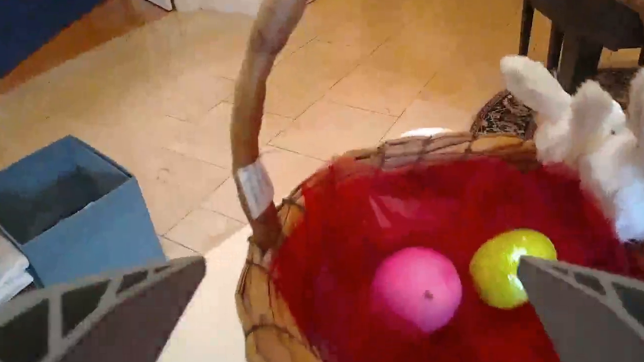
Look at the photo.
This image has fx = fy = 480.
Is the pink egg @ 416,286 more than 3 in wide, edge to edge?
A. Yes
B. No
B
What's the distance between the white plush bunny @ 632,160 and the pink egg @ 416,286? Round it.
5 in
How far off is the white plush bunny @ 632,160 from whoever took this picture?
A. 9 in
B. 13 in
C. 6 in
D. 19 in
A
